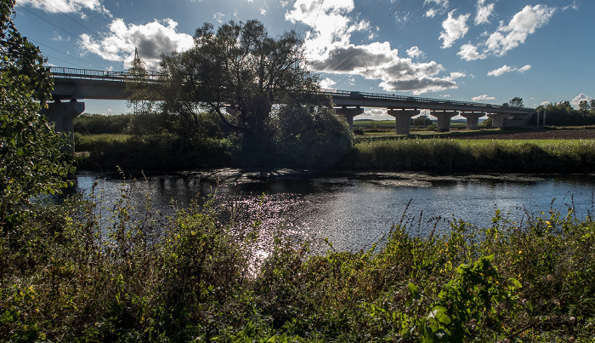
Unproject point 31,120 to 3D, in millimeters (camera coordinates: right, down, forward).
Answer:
(-4092, -783, 5230)

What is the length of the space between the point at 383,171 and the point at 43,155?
2712 cm

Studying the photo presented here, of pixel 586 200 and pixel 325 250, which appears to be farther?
pixel 586 200

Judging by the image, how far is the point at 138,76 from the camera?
107 ft

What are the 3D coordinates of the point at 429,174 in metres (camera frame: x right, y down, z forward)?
(10.72, 0.28, 27.61)

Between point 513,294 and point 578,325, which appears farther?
point 513,294

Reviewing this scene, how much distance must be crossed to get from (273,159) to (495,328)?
29.6m

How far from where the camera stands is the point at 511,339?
3.68 meters

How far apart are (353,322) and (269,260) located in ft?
5.90

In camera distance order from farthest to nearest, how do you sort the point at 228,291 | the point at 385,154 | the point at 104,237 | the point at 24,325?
the point at 385,154 → the point at 104,237 → the point at 228,291 → the point at 24,325

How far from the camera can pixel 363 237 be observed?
11.2 meters

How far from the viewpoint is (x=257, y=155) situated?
32906mm

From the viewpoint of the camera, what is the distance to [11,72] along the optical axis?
5633mm

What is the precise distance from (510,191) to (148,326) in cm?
2103

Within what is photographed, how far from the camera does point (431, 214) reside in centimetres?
1439

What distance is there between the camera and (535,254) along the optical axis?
5566 mm

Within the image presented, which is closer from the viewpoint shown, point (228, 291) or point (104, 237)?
point (228, 291)

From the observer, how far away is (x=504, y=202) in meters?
16.7

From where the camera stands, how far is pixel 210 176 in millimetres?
27125

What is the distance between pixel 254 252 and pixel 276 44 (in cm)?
2754

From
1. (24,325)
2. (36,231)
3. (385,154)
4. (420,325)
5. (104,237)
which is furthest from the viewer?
(385,154)

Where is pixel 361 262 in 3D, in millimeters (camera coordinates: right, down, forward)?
(1256, 1781, 6668)

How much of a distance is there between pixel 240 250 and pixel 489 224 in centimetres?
1052
